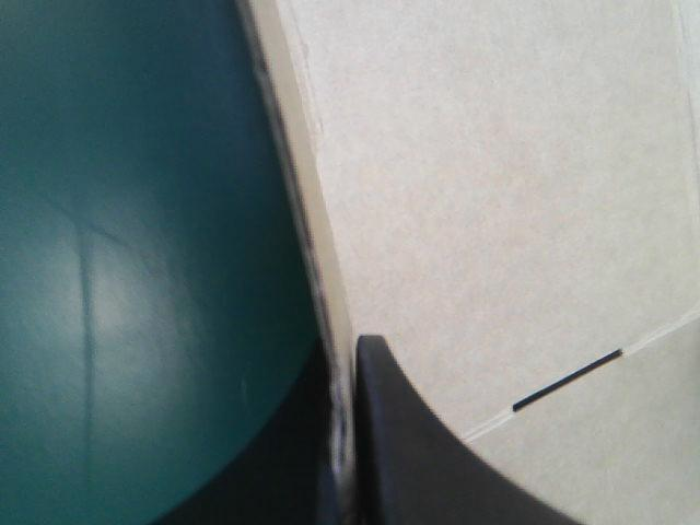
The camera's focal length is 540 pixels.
Estimate how far from the lens the spot at (455, 151) is. Use cm. Digits only.
Answer:
25.6
Compute the norm of the vector from the spot at (638, 92) to the spot at (458, 304). Use cm. Digits only.
Answer:
13.3
What's the distance from my viewpoint to the spot at (395, 103)? Use cm. Digits only.
Answer:
25.2
Distance between the spot at (43, 279) and the spot at (601, 468) please
Use cm. Digits only.
Answer:
28.3
Along the viewing direction, how far away is the spot at (43, 279)? Use cm. Digits only.
Answer:
24.6
Give me the range from the camera to the spot at (458, 304). Use cm. Digits only.
Answer:
26.1
Distance of the spot at (601, 468) from the lens? Use cm. Digits only.
Answer:
27.4
